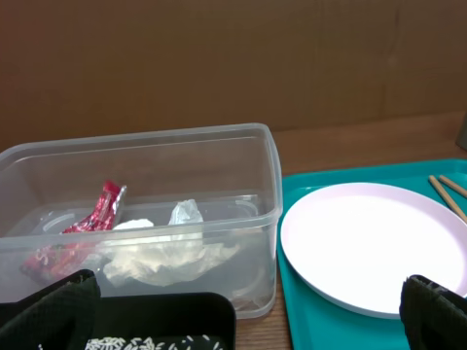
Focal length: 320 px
(1) what correction lines the end effector up with the teal tray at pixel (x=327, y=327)? horizontal and vertical
(Unit: centimeters) A rough figure will do. Don't use digits.
Solution: Six centimetres right and fifteen centimetres down.
(2) Is the red wrapper right of the gripper or left of it?
Solution: Left.
(3) What left-right shift would put the TCP in line with the white plate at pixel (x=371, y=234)? (Unit: centimeters) A rough figure will do. Don't use digits.
Solution: Thirteen centimetres right.
(4) In the direction the gripper is pointing, how far off is the red wrapper? (Unit: centimeters) A rough figure will do. Don't use digits.
Solution: Eleven centimetres.
(5) If I'm looking through this camera, how far away is the teal tray? (Unit: centimeters) A rough figure will do. Don't use digits.
Solution: Twenty-six centimetres.
